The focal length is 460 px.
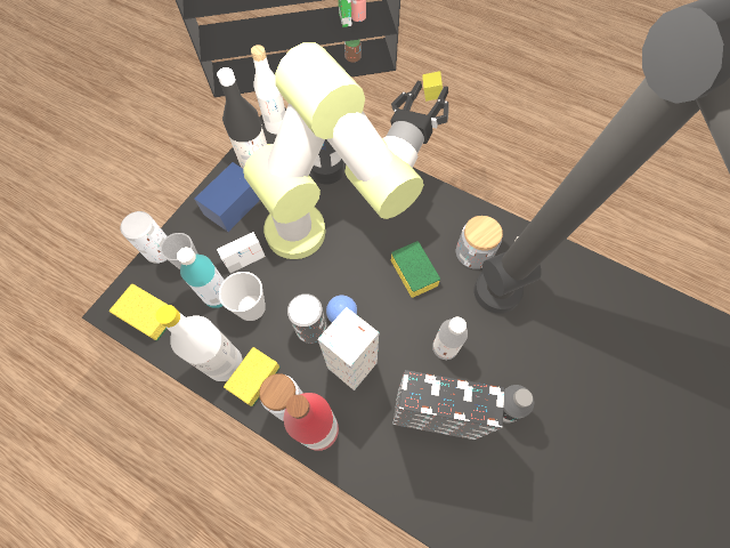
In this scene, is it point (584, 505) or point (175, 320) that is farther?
point (584, 505)

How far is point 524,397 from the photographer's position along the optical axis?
0.807m

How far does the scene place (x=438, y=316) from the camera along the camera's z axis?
99.5cm

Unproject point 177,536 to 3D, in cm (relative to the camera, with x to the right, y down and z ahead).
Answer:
(-55.8, 77.9, 137.7)

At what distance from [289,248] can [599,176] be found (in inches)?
25.81

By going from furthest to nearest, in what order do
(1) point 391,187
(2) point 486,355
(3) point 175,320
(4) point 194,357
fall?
(2) point 486,355 > (1) point 391,187 > (4) point 194,357 > (3) point 175,320

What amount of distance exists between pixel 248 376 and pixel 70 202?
1445mm

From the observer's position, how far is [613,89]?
209.8cm

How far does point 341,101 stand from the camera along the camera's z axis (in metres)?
0.734

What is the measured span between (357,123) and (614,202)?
1468mm

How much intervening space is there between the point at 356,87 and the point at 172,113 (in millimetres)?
1627

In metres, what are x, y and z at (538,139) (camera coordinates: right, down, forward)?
(0.745, -0.574, 1.982)

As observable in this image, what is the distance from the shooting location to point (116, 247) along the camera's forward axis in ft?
5.844

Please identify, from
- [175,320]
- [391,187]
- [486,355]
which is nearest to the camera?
[175,320]

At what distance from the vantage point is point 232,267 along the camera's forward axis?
1.024 m

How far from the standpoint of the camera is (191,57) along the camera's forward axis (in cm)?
220.1

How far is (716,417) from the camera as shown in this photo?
0.905m

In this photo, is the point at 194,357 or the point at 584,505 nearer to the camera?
the point at 194,357

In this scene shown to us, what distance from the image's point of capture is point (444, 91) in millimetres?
931

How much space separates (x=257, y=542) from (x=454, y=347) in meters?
0.957

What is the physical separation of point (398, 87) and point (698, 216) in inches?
53.10

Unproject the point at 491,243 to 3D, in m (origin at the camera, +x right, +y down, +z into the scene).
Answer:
(0.259, -0.062, 0.952)
